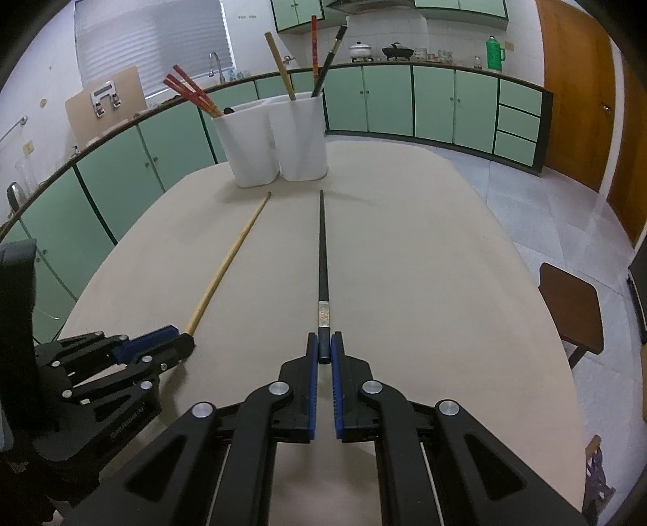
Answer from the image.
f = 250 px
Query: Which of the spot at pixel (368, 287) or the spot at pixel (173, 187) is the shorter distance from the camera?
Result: The spot at pixel (368, 287).
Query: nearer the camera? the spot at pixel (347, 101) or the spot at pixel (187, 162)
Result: The spot at pixel (187, 162).
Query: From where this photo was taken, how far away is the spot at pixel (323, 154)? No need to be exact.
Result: Around 12 inches.
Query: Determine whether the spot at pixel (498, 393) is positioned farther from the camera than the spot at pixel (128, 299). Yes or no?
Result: No.
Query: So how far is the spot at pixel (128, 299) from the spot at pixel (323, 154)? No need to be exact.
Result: Around 12 inches.
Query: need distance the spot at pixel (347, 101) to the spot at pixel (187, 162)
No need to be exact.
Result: Around 64 inches.
